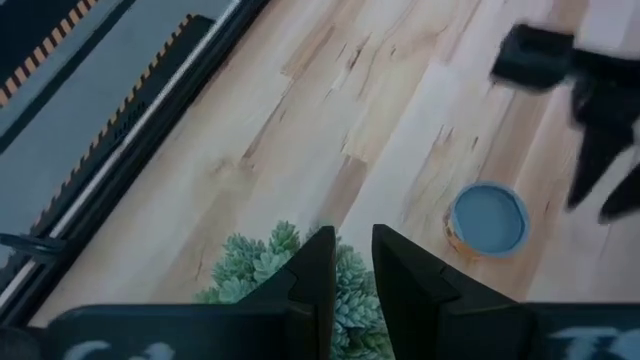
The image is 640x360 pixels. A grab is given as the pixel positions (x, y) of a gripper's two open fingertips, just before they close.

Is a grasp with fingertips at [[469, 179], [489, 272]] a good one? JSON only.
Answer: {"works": true}

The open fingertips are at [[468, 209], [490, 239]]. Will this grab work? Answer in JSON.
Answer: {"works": false, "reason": "too_narrow"}

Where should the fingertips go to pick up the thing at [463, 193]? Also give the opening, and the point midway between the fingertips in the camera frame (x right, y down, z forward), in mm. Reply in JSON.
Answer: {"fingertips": [[450, 186], [510, 265]], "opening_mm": 87, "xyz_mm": [147, 38, 303]}

